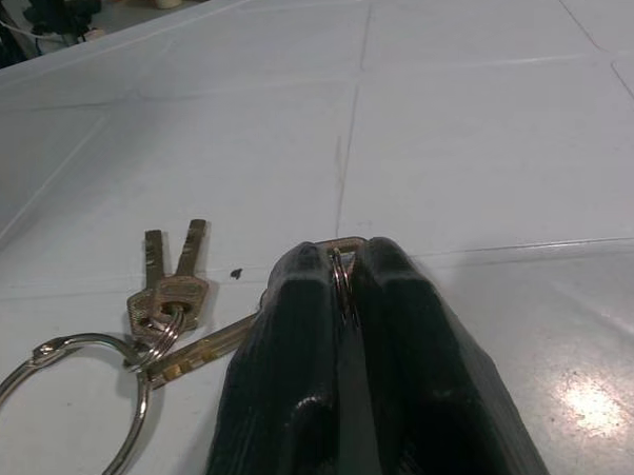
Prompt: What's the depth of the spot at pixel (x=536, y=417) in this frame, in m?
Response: 0.087 metres

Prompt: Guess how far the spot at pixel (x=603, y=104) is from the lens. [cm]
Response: 16.5 centimetres

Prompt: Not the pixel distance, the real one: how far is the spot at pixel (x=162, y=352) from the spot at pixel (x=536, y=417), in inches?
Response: 3.3 inches

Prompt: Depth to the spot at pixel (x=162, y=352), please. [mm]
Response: 102 millimetres

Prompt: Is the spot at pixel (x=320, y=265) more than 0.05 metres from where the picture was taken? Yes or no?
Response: yes

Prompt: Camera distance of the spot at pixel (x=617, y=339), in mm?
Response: 98 millimetres

